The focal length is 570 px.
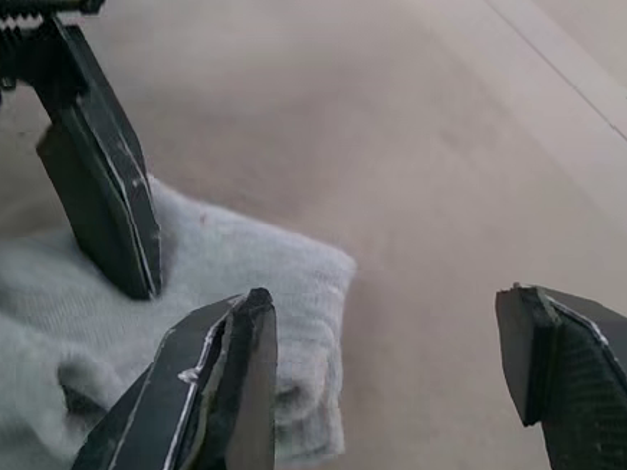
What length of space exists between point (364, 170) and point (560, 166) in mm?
67

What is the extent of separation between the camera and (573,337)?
7.5 centimetres

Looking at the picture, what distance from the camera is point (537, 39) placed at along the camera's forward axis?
8.49 inches

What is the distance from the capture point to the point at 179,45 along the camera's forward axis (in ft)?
0.64

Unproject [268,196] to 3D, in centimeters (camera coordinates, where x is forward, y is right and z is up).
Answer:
(16.7, -1.3, 1.1)

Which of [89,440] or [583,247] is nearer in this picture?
[89,440]

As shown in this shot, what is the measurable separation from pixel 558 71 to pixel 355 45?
3.02 inches

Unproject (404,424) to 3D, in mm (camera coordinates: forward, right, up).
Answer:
(137, 22, -47)

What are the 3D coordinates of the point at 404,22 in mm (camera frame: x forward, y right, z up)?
(214, 35, 81)

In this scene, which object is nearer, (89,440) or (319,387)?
(89,440)

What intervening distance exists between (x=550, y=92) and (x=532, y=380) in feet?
0.49

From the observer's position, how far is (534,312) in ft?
0.27

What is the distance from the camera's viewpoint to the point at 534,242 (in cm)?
16.9

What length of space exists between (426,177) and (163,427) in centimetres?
13.3

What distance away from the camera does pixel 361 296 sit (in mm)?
154

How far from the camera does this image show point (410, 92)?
0.20 meters

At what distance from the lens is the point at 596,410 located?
6.8 cm

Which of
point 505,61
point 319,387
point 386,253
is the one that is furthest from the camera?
point 505,61

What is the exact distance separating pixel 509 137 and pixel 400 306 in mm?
77

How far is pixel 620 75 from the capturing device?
209 mm

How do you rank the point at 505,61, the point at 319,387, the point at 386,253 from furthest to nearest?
the point at 505,61, the point at 386,253, the point at 319,387

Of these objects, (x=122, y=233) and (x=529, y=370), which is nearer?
(x=529, y=370)

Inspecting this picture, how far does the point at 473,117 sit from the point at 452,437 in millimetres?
109
